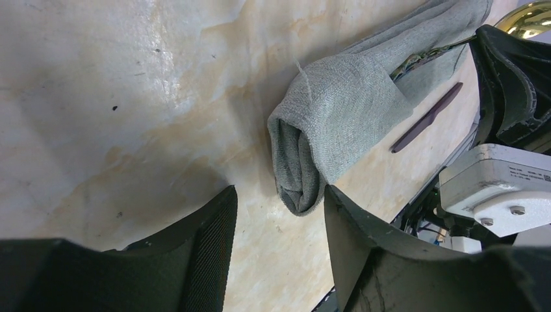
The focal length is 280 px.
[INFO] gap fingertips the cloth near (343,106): 5.6 cm
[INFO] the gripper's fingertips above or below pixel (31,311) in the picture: above
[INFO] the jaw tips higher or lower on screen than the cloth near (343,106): lower
